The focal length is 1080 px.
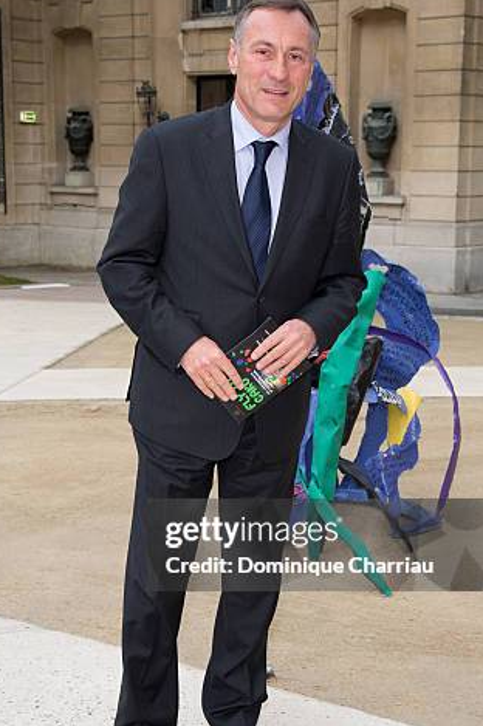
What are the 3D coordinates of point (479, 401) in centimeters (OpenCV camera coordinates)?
(181, 30, 831)

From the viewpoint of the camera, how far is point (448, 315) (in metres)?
13.5

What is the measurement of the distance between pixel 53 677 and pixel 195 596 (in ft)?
3.28

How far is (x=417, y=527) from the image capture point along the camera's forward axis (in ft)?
17.6

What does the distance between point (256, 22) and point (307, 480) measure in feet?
8.52

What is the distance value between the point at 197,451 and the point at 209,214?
63 cm

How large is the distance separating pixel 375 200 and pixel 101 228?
5370 mm

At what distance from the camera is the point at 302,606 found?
14.9 ft

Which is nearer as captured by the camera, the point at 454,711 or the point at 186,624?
the point at 454,711

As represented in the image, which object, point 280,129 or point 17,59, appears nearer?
point 280,129

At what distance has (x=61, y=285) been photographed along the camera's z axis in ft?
53.7

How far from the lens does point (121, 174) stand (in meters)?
18.5

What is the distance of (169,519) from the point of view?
300 centimetres

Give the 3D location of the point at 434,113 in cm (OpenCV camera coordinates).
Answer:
(266, -344, 1511)

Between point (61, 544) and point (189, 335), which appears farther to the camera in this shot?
point (61, 544)

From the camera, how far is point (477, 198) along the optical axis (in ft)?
50.6

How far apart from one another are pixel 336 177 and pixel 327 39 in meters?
13.6

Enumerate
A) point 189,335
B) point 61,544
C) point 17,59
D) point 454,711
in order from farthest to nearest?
1. point 17,59
2. point 61,544
3. point 454,711
4. point 189,335

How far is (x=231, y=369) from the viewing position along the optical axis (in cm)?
281

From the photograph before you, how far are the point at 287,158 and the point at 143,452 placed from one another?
0.90 metres

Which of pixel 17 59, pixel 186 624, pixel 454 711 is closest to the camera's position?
pixel 454 711

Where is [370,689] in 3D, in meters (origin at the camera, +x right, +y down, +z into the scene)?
(0.45, 1.13, 3.75)

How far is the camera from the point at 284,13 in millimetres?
2826
